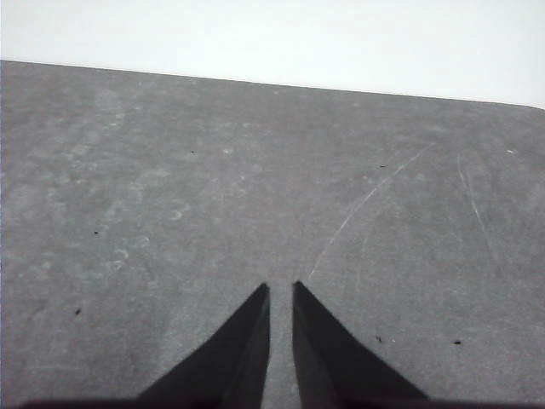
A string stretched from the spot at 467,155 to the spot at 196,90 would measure 42.4 centimeters.
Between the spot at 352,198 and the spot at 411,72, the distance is 39.3 centimeters.
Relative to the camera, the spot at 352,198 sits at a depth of 39.9 centimeters.
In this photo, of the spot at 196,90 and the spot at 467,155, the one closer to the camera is the spot at 467,155.
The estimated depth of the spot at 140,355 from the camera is 22.8 centimeters.
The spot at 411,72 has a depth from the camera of 67.9 centimeters.
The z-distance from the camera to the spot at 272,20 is 63.1 centimeters.
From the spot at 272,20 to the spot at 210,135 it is 26.3 centimeters.
